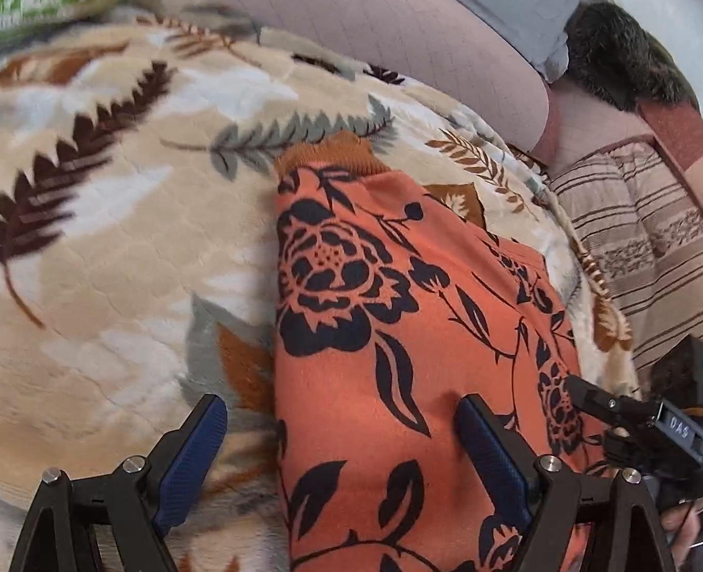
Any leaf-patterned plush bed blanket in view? yes
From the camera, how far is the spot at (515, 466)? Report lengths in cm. Looking through the camera, the spot at (515, 466) is about 6.8 centimetres away.
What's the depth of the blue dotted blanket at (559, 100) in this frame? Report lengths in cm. I can't tell, because I don't see any blue dotted blanket.
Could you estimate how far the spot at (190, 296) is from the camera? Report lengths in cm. In this image, the depth of the spot at (190, 296) is roughly 13.2 centimetres.
